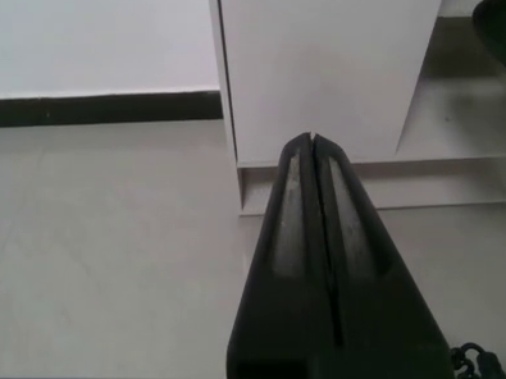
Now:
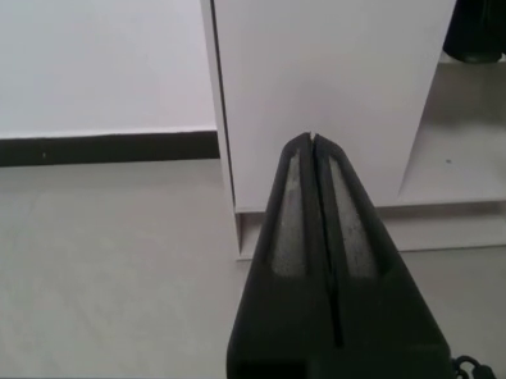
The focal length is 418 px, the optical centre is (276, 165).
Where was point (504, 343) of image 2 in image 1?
[494, 292]
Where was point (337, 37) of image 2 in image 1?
out of view
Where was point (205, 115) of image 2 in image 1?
[208, 75]
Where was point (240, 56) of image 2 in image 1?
[242, 8]
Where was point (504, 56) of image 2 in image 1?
[503, 9]
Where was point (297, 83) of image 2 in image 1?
[299, 36]
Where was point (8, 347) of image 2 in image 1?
[22, 296]
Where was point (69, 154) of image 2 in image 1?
[72, 114]
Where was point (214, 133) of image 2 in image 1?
[217, 93]
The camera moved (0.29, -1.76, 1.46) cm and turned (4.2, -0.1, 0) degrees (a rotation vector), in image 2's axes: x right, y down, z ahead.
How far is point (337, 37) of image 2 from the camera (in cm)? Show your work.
Same point in image 1: out of view, so can't triangulate
Estimated depth ≈ 36.8 cm
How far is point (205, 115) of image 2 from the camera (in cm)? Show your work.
Same point in image 1: (208, 75)
Lens distortion: small
Corrected for the turn = (208, 75) rotated by (-4.2, 0.1, 0) degrees = (210, 107)
Disparity in y = 107 − 115 = -8 px, too small to triangulate
Estimated depth ≈ 70.0 cm
